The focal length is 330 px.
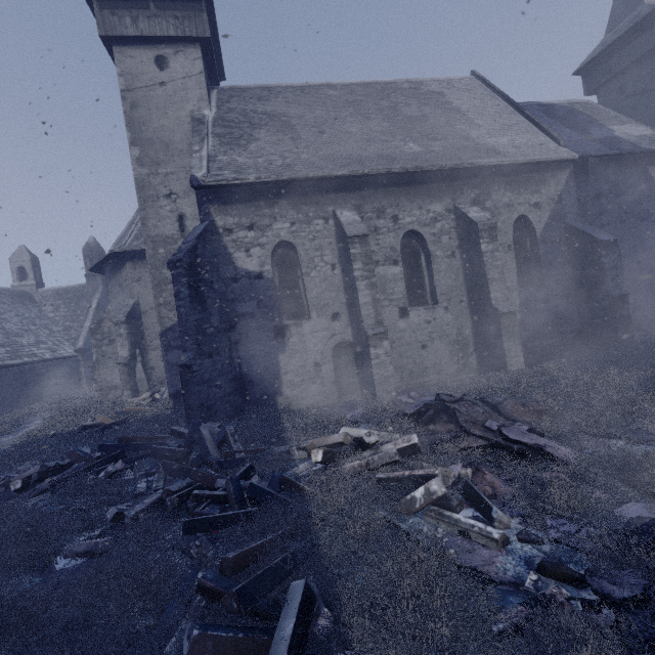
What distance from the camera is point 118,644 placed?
2.78m

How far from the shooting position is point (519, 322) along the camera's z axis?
465 inches

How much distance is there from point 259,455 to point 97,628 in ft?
10.6

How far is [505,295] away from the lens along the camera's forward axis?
34.3ft

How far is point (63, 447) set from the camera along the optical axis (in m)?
8.97

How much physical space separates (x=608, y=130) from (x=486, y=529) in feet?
60.2

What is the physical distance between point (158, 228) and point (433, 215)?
9881mm

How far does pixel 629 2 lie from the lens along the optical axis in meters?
17.9

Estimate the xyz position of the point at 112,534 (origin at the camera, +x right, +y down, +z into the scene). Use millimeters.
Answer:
(-2994, 2880, 4551)

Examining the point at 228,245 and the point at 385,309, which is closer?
the point at 228,245

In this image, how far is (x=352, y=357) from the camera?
10.8m

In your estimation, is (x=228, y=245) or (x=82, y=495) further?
(x=228, y=245)

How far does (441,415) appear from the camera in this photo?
633cm

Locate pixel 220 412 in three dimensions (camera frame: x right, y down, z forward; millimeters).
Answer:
(-3051, 2438, 9344)

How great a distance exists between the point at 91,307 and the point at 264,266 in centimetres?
2427

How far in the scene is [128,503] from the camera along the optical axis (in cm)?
569

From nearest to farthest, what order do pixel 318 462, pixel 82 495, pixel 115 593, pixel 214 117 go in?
pixel 115 593 → pixel 318 462 → pixel 82 495 → pixel 214 117

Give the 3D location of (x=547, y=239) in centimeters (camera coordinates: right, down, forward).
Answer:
(805, -321, 1201)

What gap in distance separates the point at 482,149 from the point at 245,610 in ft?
46.6

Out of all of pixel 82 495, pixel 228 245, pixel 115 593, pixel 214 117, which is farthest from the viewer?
pixel 214 117

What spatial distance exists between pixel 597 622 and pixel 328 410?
6.84m

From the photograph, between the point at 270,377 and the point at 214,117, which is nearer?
the point at 270,377

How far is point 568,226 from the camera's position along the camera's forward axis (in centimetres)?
1195
